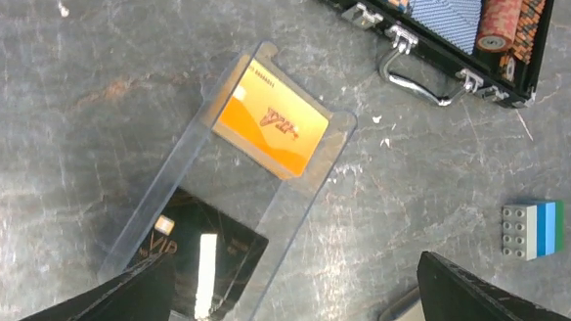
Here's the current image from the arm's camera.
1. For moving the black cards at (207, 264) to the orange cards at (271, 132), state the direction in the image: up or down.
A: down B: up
B
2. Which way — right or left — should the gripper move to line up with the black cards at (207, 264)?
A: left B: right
A
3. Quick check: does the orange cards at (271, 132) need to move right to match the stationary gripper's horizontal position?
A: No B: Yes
B
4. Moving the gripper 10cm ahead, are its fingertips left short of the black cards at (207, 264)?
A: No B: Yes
A
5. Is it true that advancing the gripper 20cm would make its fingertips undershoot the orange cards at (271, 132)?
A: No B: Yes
A
